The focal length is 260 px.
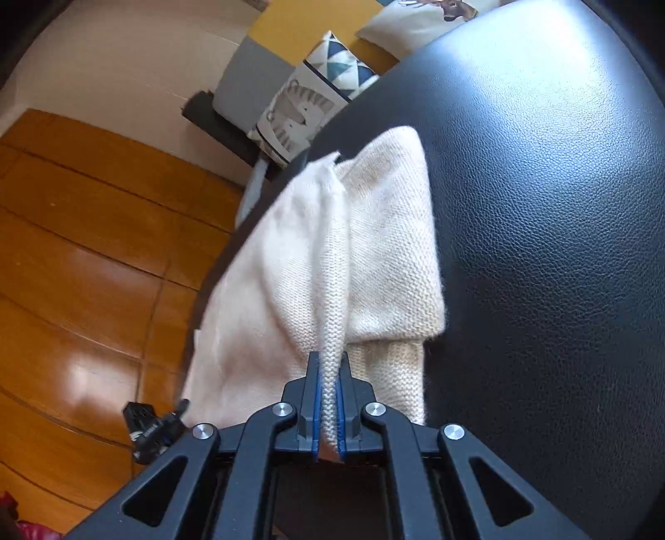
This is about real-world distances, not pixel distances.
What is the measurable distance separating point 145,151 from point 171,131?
0.213 m

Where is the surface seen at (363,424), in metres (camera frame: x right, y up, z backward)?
(0.011, -0.041, -0.070)

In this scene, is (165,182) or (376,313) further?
(165,182)

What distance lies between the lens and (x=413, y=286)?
0.348 feet

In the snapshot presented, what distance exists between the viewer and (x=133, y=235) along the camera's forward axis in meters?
0.940

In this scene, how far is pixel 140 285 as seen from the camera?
91.5 centimetres

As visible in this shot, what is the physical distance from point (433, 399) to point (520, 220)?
0.312 ft

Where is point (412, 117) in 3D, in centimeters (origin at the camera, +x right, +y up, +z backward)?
(7.8, 15.9, -18.7)

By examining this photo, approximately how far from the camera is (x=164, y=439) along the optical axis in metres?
0.351

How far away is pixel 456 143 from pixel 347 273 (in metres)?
0.123

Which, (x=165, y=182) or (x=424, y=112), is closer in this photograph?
(x=424, y=112)

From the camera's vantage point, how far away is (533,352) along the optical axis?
0.075 metres

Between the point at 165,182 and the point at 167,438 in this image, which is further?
the point at 165,182

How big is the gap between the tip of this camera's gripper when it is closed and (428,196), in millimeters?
112

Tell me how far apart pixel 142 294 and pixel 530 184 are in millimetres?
1230

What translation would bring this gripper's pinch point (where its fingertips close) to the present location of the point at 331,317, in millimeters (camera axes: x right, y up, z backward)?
(0, 25, 20)

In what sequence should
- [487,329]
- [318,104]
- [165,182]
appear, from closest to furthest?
[487,329], [318,104], [165,182]

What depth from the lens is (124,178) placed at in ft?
3.107

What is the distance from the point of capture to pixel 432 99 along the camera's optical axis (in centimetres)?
17.2

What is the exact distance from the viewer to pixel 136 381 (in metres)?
0.782

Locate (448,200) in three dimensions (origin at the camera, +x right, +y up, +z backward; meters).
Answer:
(0.072, 0.054, -0.134)

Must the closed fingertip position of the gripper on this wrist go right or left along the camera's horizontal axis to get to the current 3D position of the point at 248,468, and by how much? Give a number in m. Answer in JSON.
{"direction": "left", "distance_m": 0.020}

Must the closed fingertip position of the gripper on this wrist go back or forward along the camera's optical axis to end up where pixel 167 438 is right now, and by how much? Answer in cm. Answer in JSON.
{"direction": "forward", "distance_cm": 22.8}

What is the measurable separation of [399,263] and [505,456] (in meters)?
0.099

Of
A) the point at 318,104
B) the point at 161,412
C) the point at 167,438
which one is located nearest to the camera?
the point at 167,438

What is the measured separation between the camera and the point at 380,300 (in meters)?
0.114

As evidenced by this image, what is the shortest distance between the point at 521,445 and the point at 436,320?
68 millimetres
